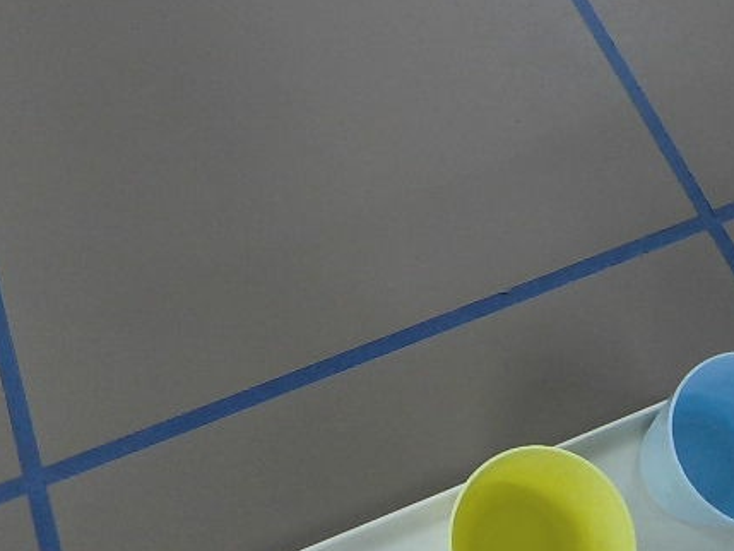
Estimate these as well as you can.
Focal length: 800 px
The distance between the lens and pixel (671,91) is 49.4cm.
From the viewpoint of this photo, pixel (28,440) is 42.8cm away.
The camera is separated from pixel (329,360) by 43.8cm.
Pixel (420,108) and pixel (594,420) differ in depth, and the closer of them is pixel (594,420).
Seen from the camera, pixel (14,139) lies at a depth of 49.6cm.
